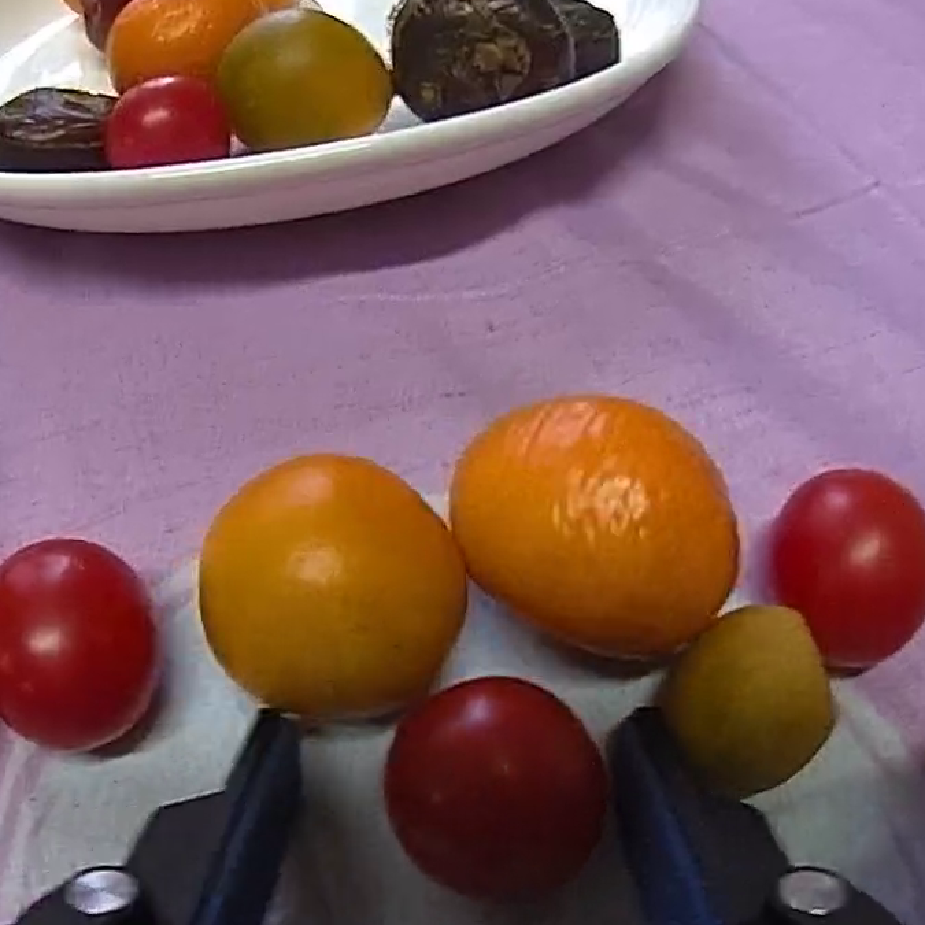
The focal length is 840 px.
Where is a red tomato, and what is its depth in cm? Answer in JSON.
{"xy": [498, 785], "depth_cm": 9.8}
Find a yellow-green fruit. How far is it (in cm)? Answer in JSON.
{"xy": [748, 700], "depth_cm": 10.3}
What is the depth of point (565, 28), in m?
0.168
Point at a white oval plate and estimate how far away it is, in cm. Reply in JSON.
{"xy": [605, 91], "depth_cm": 16.2}
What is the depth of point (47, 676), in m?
0.108
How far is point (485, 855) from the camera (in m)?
0.097
